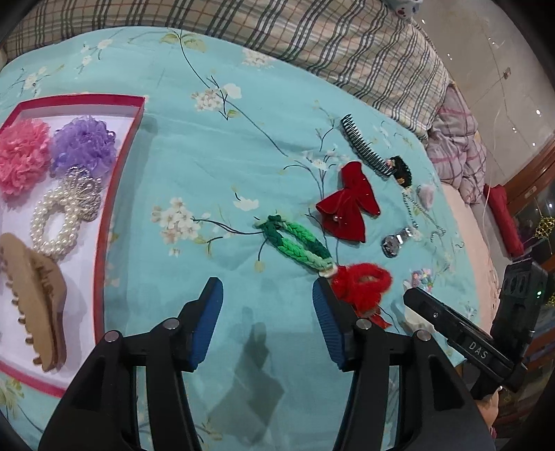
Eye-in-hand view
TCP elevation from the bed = 0.06 meters
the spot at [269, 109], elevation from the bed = 0.02 meters
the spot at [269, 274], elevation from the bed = 0.00 meters
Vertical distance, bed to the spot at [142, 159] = 0.00 meters
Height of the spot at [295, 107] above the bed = 0.03 meters
